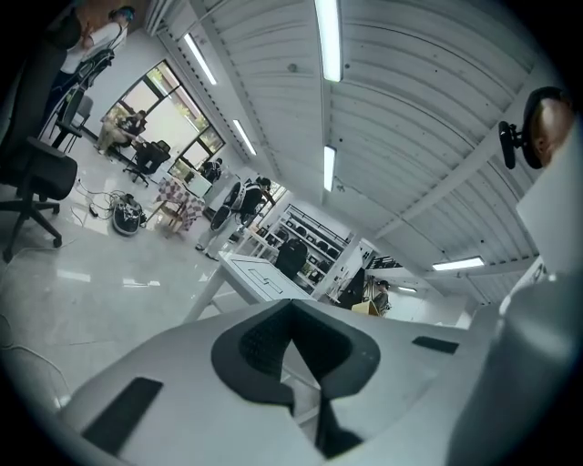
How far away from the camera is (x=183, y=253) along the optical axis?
5.399ft

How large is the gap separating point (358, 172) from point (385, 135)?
3.332ft

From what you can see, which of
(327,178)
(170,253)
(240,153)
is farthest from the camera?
(240,153)

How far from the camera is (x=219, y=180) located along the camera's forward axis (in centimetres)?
477.6

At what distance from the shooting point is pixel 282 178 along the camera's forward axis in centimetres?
500.9

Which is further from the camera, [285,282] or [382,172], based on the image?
[382,172]

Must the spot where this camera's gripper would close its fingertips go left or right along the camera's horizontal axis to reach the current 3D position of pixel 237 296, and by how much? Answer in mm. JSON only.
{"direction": "left", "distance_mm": 308}

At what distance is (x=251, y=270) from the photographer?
58.9 cm

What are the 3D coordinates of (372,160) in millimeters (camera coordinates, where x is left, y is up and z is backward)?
(-1372, 1215, -1966)

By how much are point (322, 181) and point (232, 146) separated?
3770 mm

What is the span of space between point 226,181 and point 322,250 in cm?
453.0

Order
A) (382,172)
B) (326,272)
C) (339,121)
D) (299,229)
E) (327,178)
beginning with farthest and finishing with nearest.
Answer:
(299,229)
(326,272)
(327,178)
(382,172)
(339,121)

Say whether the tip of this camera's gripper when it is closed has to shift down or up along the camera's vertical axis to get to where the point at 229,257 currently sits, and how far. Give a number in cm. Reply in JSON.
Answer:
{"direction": "down", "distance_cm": 4.8}

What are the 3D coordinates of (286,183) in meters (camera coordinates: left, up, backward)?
(0.151, 1.835, -4.949)

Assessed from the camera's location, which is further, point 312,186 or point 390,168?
point 312,186

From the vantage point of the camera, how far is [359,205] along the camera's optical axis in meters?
3.337

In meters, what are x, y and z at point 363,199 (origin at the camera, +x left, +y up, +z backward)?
(-1.741, 0.791, -3.040)

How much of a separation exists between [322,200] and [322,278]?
2.296 m

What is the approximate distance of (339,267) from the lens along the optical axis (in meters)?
3.644

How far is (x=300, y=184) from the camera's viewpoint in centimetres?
464.5

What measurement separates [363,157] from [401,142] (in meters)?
0.733

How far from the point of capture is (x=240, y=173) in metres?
5.448

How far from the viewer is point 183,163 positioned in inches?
148.85

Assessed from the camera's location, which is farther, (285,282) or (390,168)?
(390,168)

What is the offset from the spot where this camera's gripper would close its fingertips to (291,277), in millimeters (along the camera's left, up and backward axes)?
(-11, -556, -1712)

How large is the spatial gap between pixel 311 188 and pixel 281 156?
1408 mm

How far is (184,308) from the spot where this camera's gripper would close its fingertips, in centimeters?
136.6
